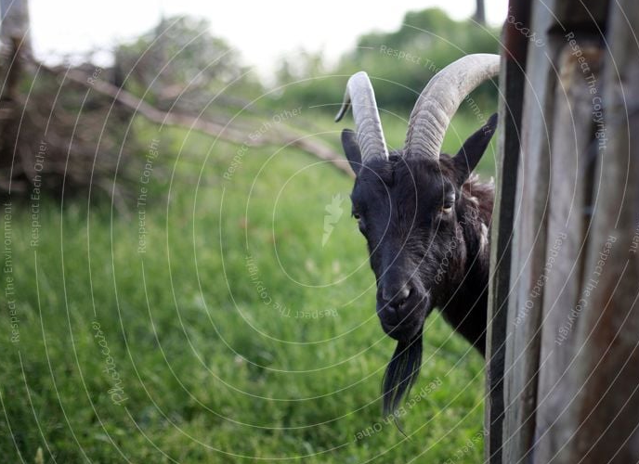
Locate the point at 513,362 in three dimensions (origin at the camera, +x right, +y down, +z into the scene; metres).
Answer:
(0.64, 0.43, 2.08)

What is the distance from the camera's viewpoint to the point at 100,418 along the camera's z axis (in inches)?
148

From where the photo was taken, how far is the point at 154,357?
434 centimetres

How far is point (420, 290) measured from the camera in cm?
241

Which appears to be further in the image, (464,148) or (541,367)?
(464,148)

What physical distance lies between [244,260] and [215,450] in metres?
2.11

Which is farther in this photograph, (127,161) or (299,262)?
(127,161)

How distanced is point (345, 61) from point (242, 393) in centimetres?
352

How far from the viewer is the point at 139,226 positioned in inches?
234

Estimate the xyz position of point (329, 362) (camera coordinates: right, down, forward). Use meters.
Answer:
(0.06, 0.85, 4.14)

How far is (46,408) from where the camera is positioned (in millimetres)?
3755

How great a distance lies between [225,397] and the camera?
397 cm

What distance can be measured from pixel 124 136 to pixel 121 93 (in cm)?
43

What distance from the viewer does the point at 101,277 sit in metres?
5.11

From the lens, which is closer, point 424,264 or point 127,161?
point 424,264

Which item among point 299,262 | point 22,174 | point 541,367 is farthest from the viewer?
point 22,174

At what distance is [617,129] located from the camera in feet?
4.91

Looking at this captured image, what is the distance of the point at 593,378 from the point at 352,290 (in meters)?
3.40

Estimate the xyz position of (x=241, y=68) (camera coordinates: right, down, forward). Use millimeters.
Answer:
(-792, -1655, 6507)

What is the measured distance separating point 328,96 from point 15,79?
9.23 ft

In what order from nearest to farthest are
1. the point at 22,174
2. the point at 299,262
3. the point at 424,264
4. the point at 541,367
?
the point at 541,367 < the point at 424,264 < the point at 299,262 < the point at 22,174

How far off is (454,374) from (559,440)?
89.9 inches

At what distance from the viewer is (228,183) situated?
6782 millimetres
